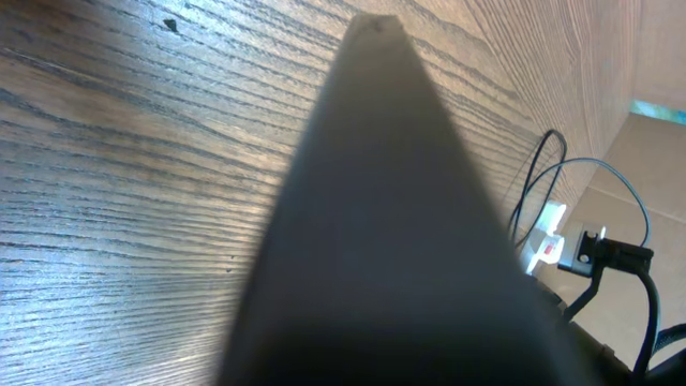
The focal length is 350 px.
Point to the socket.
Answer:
(547,238)

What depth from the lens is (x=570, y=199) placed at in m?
0.823

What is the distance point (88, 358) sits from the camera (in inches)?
5.66

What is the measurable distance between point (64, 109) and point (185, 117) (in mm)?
36

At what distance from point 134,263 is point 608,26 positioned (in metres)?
0.574

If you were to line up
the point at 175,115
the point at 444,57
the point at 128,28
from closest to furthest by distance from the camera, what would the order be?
the point at 128,28, the point at 175,115, the point at 444,57

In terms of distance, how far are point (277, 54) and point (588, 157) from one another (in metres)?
0.816

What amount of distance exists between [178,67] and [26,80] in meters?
0.041

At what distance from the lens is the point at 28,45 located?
0.305 feet

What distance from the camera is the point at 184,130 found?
0.430 feet

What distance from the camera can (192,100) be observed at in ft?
0.421

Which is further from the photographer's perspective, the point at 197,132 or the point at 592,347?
the point at 592,347

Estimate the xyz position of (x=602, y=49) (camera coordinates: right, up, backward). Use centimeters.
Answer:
(35.1, 19.6, -46.7)

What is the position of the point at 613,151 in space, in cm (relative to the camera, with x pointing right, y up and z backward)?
(70.6, 11.1, -90.1)

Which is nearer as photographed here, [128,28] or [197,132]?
[128,28]

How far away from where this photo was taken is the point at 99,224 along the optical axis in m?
0.124

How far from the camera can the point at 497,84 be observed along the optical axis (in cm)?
29.5

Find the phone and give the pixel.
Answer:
(386, 236)

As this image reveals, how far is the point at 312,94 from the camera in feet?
0.543
